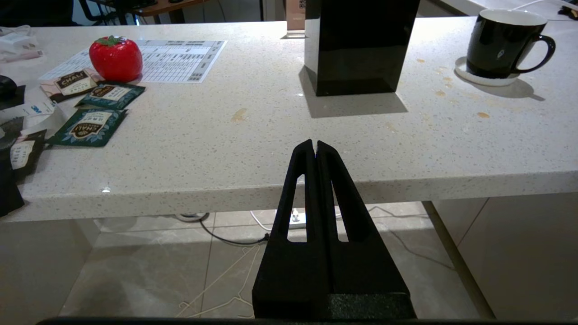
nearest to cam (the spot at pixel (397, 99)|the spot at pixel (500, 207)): the spot at pixel (397, 99)
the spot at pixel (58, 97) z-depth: 48.5 cm
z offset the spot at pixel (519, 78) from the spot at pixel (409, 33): 9.1 cm
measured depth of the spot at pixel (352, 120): 43.3 cm
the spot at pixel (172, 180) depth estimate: 34.5 cm
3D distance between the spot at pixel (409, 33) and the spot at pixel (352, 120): 15.3 cm
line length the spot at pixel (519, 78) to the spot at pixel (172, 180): 60.0 cm
